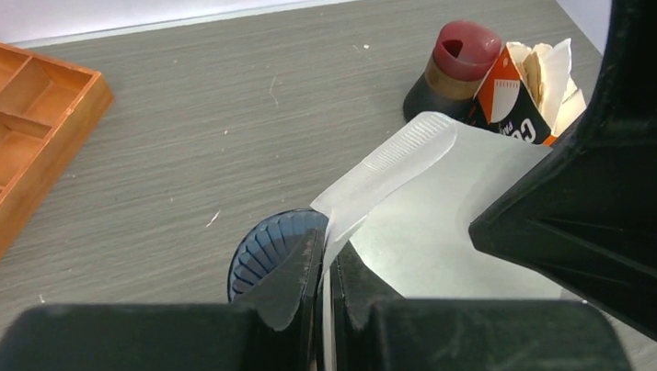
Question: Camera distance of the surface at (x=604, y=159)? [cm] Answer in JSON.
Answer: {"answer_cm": 9.3}

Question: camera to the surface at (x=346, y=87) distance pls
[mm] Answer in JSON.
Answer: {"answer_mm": 578}

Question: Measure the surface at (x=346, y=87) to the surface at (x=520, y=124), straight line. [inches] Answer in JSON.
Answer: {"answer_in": 9.5}

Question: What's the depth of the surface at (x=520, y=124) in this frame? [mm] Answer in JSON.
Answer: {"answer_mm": 445}

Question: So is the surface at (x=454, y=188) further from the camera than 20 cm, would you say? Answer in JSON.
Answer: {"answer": false}

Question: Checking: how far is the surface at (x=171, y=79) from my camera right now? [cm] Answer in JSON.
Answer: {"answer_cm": 55.3}

